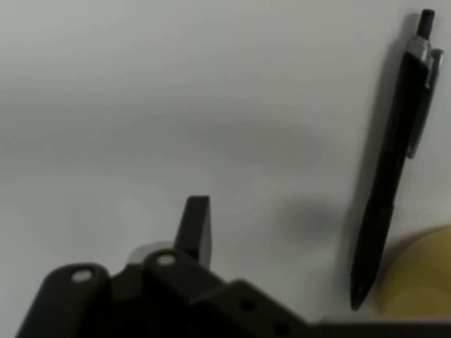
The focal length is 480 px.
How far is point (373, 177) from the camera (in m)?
0.22
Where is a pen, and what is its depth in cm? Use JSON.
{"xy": [420, 63], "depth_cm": 19.2}
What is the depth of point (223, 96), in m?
0.21
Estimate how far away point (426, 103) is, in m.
0.20
